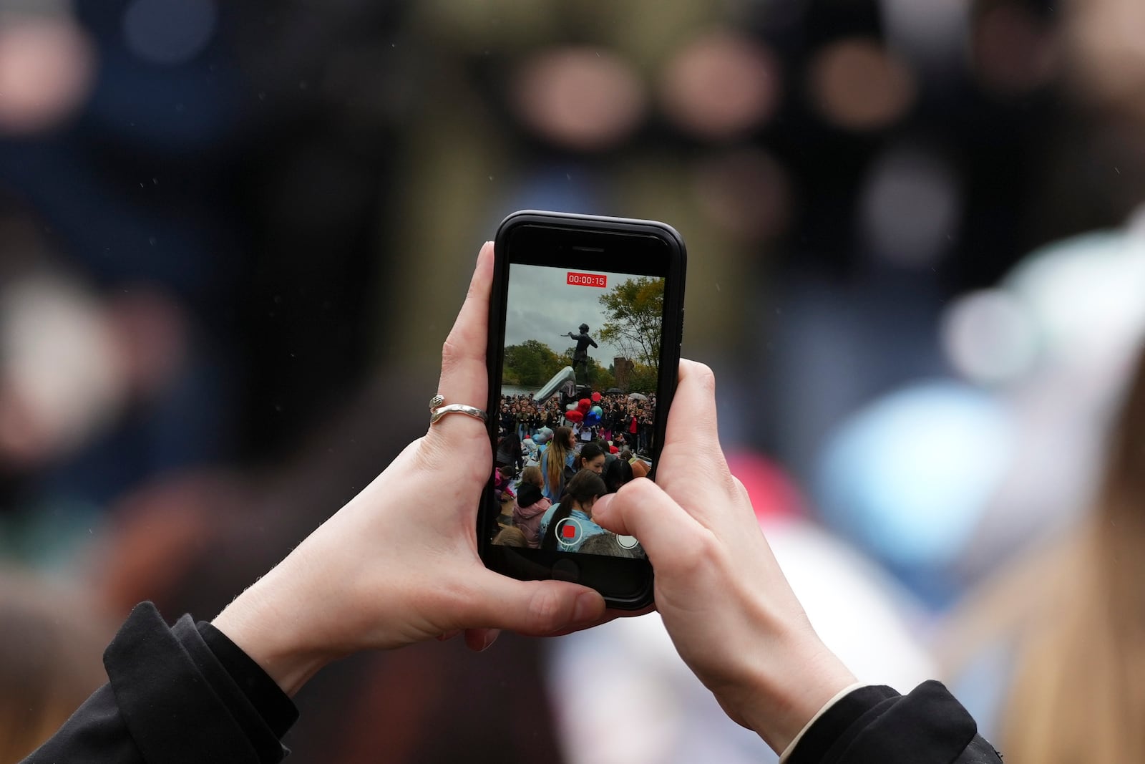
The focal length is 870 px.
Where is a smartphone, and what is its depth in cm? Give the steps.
Position in the image: (577, 392)
Opposite edges: (560, 578), (595, 217)
Size in the image = √((595 - 560)² + (578 - 217)²) = 363 px
True size ≈ 13.3 cm
Distance from the camera = focal length × true size / size in the image = 870 × 13.3 / 363 = 31.9 cm
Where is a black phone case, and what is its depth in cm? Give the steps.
Position in the image: (567, 563)
Opposite edges: (570, 578), (595, 217)
Size in the image = √((595 - 570)² + (578 - 217)²) = 362 px
True size ≈ 13.1 cm
Distance from the camera = focal length × true size / size in the image = 870 × 13.1 / 362 = 31.5 cm
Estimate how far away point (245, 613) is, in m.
0.279
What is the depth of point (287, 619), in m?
0.280
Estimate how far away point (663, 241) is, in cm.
32.1
